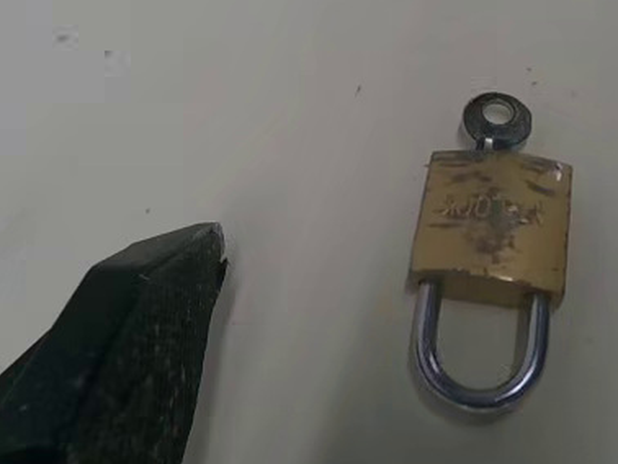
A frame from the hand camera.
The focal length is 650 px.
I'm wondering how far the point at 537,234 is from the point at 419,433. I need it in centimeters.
Approximately 3.3 cm
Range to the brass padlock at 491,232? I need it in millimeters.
Approximately 94 mm
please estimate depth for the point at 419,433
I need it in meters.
Approximately 0.093 m
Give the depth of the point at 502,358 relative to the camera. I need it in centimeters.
Approximately 9.5 cm
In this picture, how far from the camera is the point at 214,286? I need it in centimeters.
Approximately 10.2 cm
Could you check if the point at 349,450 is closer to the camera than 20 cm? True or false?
True
